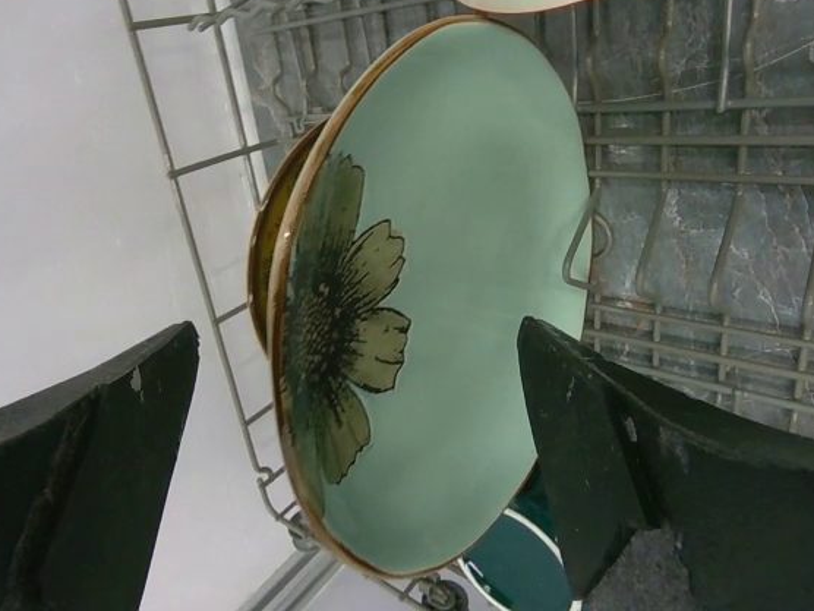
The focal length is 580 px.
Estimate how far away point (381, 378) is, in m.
0.194
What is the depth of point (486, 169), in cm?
22.1
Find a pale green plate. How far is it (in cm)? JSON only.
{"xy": [458, 276], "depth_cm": 22.1}
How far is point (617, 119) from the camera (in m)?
0.255
